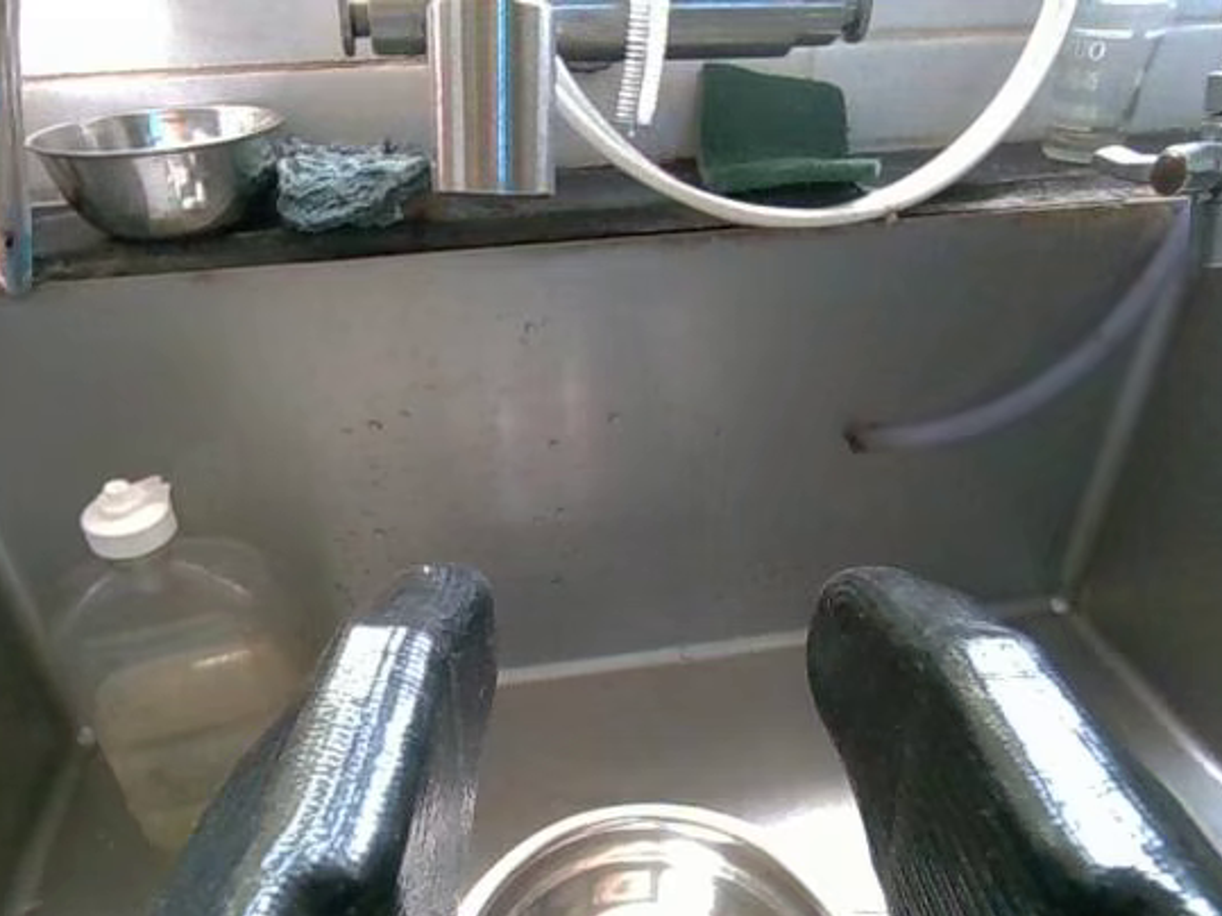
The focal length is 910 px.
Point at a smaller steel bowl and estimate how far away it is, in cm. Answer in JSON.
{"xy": [182, 171], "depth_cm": 30.5}
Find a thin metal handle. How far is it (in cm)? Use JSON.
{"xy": [1, 168], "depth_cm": 30.0}
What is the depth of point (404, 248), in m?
0.326
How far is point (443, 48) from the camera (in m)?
0.161
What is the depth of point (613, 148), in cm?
31.0
